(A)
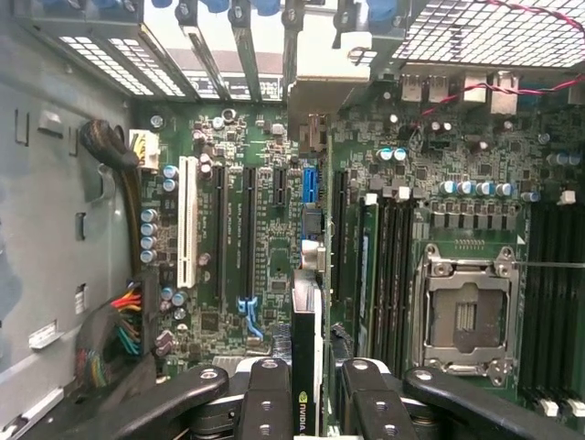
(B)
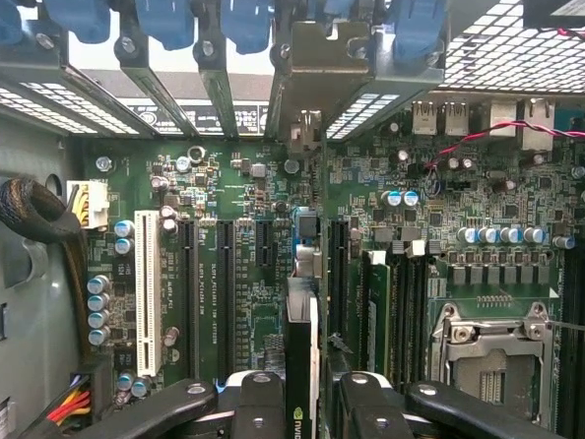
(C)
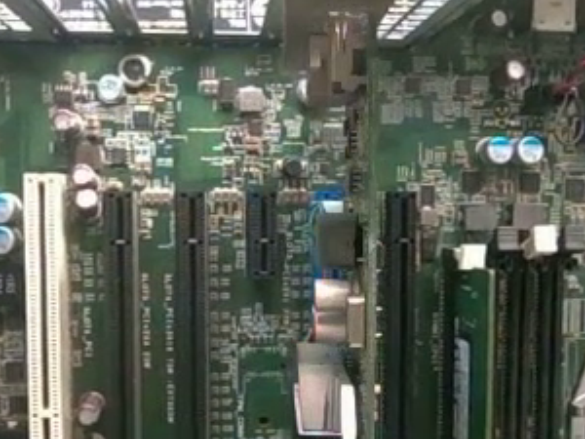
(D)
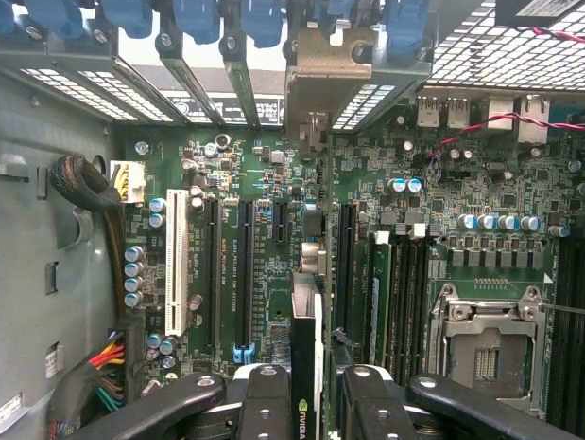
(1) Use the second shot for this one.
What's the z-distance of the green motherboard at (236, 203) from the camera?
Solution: 8.4 inches
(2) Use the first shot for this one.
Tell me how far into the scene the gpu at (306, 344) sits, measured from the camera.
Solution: 4.9 inches
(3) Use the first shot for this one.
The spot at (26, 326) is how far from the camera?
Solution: 5.9 inches
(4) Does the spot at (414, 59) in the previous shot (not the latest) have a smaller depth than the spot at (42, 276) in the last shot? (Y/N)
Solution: N
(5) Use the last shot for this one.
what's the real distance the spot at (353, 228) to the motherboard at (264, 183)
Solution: 2.4 inches
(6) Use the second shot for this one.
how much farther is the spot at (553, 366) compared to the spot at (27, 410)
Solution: 2.8 inches
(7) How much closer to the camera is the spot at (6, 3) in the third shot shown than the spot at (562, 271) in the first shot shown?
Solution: 3.0 inches
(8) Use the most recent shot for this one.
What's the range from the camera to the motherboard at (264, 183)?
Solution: 9.0 inches
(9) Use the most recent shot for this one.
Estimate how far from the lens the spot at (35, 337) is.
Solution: 6.2 inches
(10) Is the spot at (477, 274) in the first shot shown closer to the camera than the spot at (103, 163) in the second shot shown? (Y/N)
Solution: N
